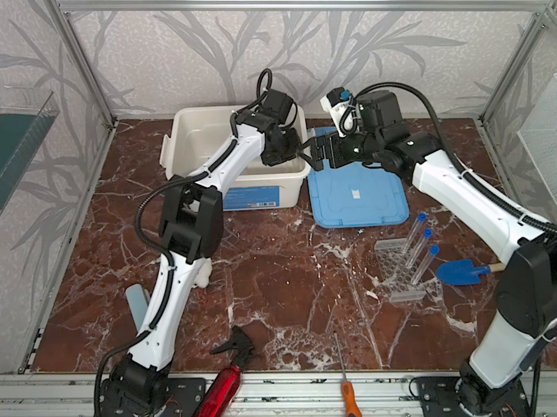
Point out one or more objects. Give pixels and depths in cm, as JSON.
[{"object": "clear test tube rack", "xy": [394, 275], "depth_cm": 91.6}]
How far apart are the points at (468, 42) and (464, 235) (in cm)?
52.3
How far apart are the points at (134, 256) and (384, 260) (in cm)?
59.1
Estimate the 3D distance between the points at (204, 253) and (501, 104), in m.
1.018
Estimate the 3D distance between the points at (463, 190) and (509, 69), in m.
0.760
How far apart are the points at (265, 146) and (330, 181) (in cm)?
33.8
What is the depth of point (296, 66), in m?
1.145
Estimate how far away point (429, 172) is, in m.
0.582
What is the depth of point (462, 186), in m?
0.545
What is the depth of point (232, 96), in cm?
122.7
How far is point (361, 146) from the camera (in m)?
0.727
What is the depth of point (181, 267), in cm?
65.1
